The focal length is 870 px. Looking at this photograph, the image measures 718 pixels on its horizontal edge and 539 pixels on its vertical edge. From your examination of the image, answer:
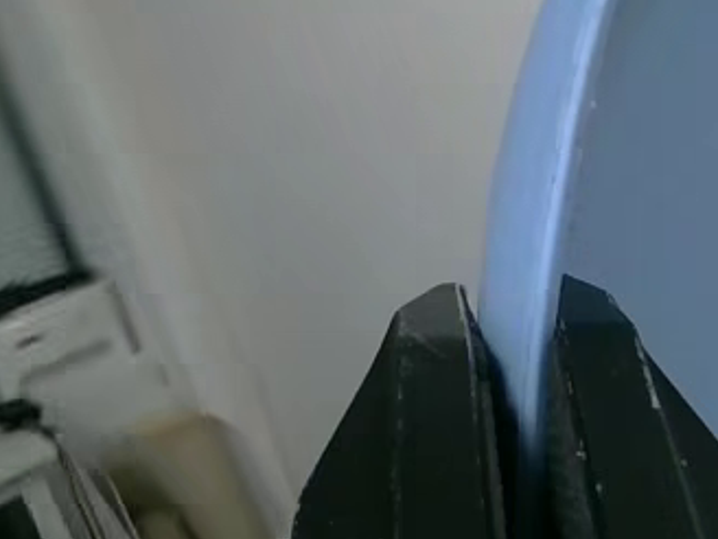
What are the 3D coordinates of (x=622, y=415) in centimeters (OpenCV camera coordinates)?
(2.0, 1.1, 6.6)

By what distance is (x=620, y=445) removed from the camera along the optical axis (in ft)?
0.212

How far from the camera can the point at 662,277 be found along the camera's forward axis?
0.116 m

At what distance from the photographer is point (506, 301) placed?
0.246 feet

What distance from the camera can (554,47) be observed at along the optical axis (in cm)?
8.0

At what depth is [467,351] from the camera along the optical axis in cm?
7.3

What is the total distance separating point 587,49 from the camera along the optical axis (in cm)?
7.4

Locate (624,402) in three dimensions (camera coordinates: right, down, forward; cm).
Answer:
(2.1, 1.0, 6.7)

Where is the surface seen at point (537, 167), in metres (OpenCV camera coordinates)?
(0.016, -0.009, 0.075)

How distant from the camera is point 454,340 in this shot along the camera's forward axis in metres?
0.075

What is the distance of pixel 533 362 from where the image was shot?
7.2 cm

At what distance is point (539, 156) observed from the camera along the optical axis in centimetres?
7.5
